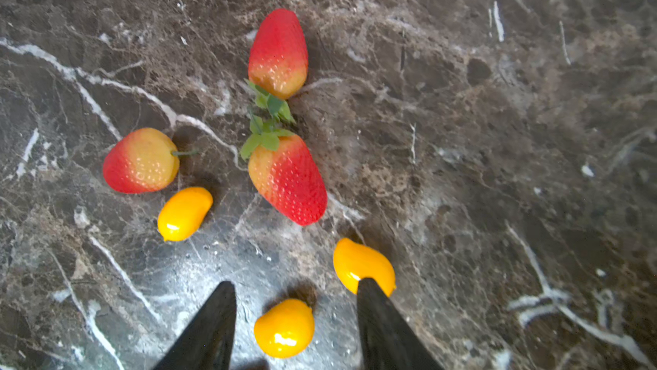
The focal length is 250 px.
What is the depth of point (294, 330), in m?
0.152
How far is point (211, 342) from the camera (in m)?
0.069
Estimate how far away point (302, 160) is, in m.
0.155
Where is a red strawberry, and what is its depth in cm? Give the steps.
Location: (142, 160)
Edge pixels: (117, 191), (168, 137)
Apparent size = sqrt((168 - 117)^2 + (191 - 137)^2) = 74 px
Real size: about 4.9 cm
Depth = focal length * real size / apparent size = 250 * 4.9 / 74 = 16.6 cm
